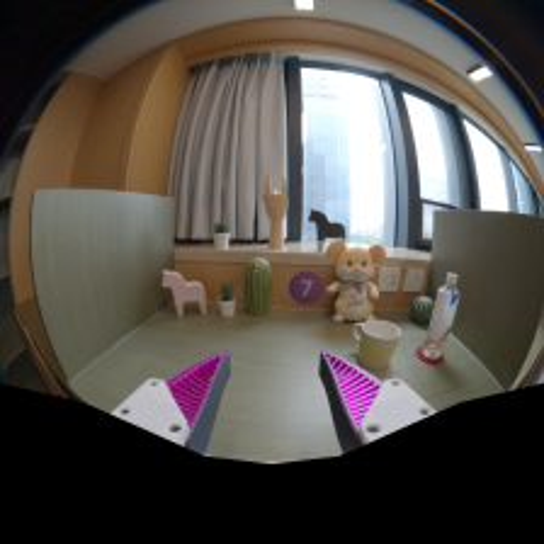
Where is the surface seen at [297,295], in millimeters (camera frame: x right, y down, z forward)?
(87, 83, 736)

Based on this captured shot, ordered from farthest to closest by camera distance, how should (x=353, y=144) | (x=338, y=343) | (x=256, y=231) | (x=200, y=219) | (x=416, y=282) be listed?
(x=353, y=144) → (x=256, y=231) → (x=200, y=219) → (x=416, y=282) → (x=338, y=343)

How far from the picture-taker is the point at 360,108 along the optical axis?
1.073m

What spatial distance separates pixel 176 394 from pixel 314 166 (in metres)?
1.367

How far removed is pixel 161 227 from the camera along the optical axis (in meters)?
0.659

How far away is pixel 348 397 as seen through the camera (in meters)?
0.089

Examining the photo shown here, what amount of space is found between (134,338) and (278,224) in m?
0.627

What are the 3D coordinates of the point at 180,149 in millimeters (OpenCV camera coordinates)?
(-522, -694, 980)

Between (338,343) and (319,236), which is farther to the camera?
(319,236)

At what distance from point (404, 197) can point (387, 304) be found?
0.836m

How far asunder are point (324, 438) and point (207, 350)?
34.1cm

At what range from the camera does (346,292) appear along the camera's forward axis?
2.068 feet

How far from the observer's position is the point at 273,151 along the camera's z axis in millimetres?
958

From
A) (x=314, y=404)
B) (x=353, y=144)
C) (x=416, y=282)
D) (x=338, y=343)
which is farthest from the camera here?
(x=353, y=144)

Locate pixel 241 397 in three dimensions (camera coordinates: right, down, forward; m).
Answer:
(-0.056, 0.227, 0.333)

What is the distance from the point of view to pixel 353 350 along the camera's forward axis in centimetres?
47.7

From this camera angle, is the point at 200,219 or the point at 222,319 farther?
the point at 200,219

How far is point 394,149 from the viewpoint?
112.2cm

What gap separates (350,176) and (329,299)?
0.914m

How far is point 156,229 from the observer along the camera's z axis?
63.2 cm

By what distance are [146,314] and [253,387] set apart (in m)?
0.449

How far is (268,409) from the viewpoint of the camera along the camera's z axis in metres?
0.306

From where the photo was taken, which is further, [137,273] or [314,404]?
[137,273]
